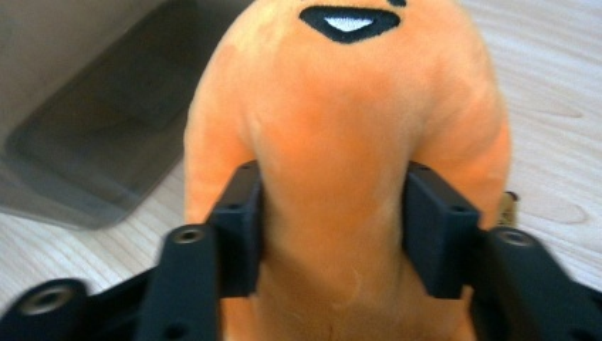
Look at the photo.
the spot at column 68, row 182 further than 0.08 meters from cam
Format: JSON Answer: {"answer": true}
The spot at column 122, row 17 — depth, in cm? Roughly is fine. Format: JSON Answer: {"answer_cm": 26}
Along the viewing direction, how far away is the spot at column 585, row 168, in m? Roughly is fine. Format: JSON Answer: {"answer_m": 0.17}
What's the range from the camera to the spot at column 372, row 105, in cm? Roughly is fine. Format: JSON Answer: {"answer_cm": 9}
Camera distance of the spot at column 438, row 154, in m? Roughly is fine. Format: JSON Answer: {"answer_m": 0.10}
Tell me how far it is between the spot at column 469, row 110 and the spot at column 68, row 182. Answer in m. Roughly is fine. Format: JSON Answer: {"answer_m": 0.22}
